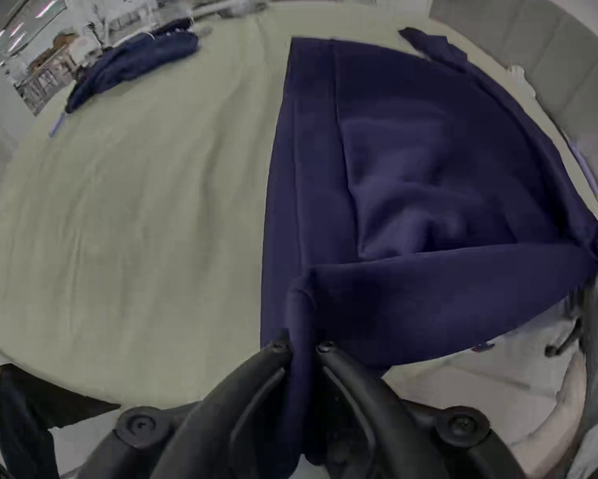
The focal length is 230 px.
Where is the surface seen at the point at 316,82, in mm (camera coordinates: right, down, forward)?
(19, -178, 215)

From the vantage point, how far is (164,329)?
14.8 centimetres

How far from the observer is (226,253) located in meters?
0.17

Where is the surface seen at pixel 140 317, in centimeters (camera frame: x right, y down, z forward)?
(-13.1, 6.4, 15.0)

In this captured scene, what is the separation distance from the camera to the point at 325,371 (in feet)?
0.26

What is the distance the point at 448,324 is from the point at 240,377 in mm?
122

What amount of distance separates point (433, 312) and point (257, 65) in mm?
382

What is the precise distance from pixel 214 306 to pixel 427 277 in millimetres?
146

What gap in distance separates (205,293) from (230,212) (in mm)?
69

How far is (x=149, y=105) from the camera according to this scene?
258mm

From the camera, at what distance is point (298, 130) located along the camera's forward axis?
0.632 ft

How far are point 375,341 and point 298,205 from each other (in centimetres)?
10.7

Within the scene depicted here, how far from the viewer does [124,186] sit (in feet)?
0.65

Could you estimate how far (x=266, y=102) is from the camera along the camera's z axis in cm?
23.9

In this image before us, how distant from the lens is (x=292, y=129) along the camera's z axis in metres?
0.19

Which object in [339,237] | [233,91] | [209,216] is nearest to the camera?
[339,237]

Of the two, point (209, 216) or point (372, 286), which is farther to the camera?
point (209, 216)

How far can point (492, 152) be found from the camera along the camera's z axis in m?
0.17

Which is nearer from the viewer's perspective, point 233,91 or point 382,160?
point 382,160

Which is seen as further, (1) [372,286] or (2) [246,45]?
(2) [246,45]

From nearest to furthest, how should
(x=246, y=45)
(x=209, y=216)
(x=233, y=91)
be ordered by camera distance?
(x=209, y=216), (x=233, y=91), (x=246, y=45)

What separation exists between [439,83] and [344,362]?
1.067 ft

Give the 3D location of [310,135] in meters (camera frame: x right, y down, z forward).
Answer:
(0.010, -0.093, 0.189)
